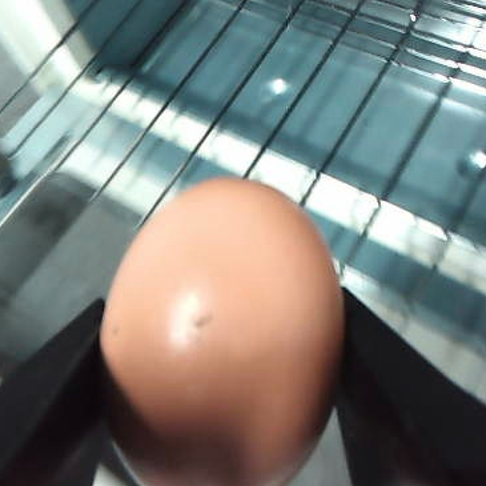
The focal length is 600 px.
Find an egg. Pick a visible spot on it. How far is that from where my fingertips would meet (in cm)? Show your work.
Where the fingertips would meet: pixel (223, 312), depth ≈ 12.3 cm
Egg: pixel (224, 320), depth ≈ 8.7 cm
Forward = object depth − fingertip depth = 8.7 − 12.3 = -3.6 cm
Right of the fingertips ≈ 0.0 cm
Down from the fingertips ≈ -0.8 cm
Total distance = √(forward² + right² + down²) = √((-3.6)² + 0.0² + (-0.8)²) = 3.7 cm
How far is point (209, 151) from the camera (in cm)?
26.9
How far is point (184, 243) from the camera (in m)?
0.093
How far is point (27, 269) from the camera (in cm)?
30.3
